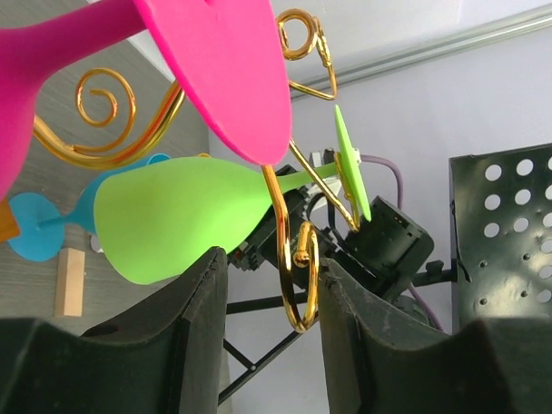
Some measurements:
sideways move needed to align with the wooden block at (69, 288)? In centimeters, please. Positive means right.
-23
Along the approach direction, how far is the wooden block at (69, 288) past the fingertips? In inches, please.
5
